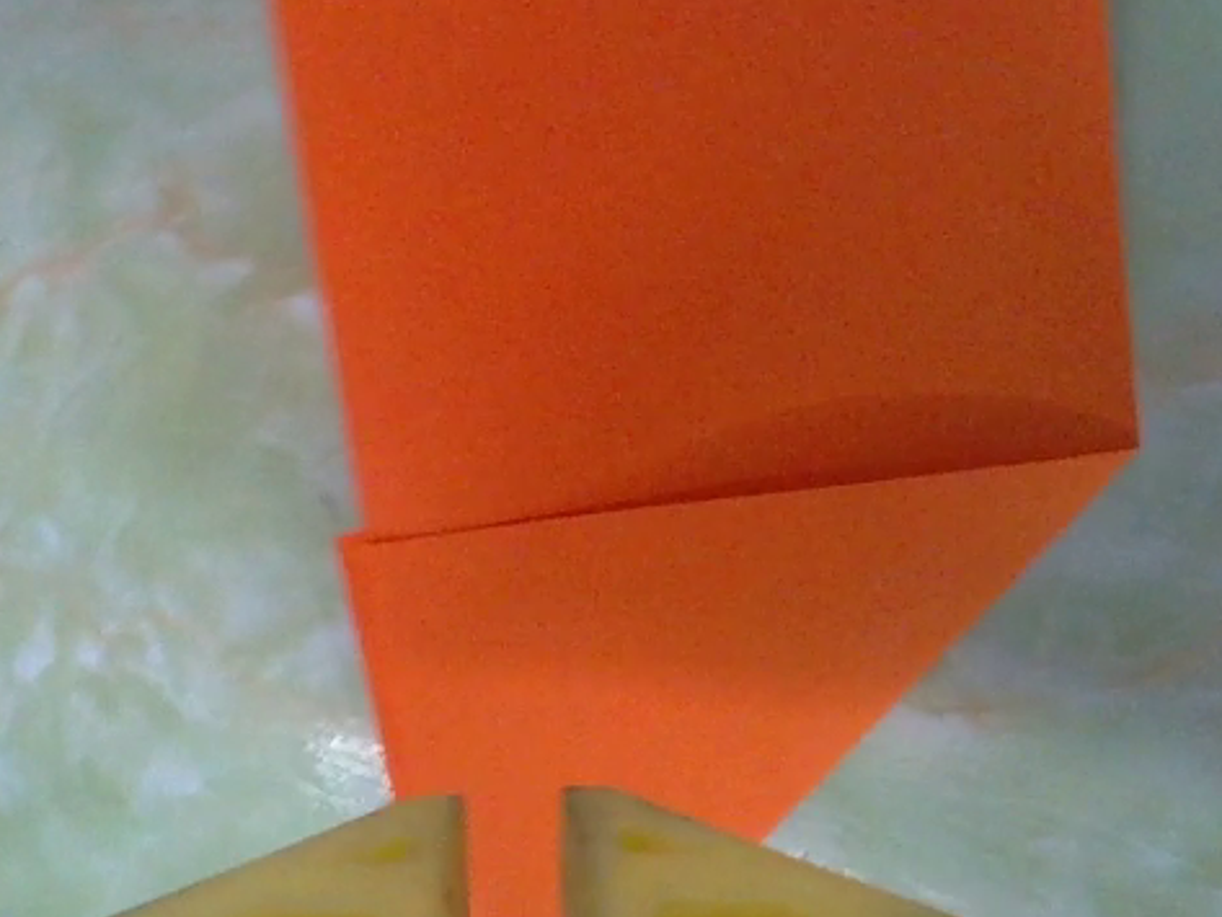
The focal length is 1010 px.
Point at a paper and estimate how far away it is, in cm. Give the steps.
Pixel: (709, 133)
Edges: (352, 445), (1131, 390)
Size in the image = √((1131 - 352)² + (445 - 390)²) = 781 px
Real size ≈ 10.7 cm
Depth = focal length · real size / size in the image = 1010 · 10.7 / 781 = 13.8 cm
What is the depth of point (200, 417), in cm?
17.7
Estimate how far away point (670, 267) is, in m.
0.137
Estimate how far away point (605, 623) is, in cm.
14.2
